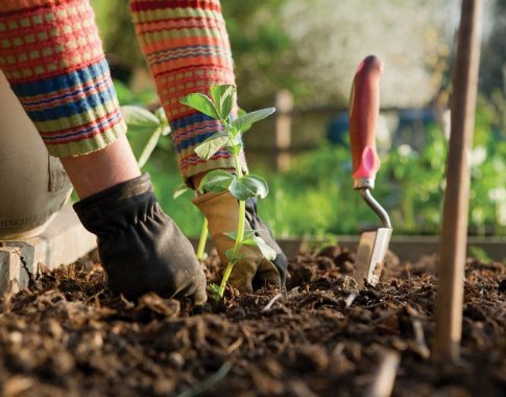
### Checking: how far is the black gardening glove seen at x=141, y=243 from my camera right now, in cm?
It's 100.3 centimetres away.

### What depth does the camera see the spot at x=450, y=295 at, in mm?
830 millimetres.

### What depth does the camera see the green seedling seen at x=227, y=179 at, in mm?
1046 millimetres.

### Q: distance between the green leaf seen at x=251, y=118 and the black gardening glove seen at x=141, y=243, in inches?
Roughly 6.8 inches in a straight line.

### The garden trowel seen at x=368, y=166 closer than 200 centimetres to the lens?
yes

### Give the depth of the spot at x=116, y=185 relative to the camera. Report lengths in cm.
That's 99.7 centimetres.

